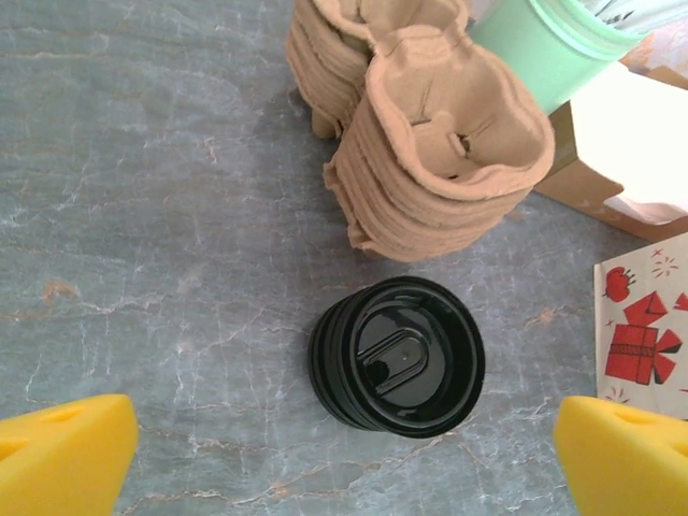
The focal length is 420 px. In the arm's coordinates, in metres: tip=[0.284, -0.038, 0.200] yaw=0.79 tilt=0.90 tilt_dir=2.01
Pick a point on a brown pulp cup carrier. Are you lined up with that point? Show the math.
Brown pulp cup carrier: at (333, 37)
Spot straight below the gripper: (225, 422)
Gap right in the picture ≈ 0.032 m
Gap up in the picture ≈ 0.222 m
Picture right, in the arm's axes = (cos(yaw), sin(yaw)) = (cos(0.79), sin(0.79)) = (0.704, 0.710)
Picture up, in the arm's axes = (-sin(yaw), cos(yaw)) = (-0.710, 0.704)
Move = gap right * picture right + gap up * picture up = 0.032 * (0.704, 0.710) + 0.222 * (-0.710, 0.704) = (-0.135, 0.179) m
New position = tip + move = (0.284, -0.038) + (-0.135, 0.179) = (0.149, 0.141) m
Distance to move = sqrt((-0.135)^2 + 0.179^2) = 0.224 m
Lined up (within 0.02 m)? 0.224 >= 0.02, so no
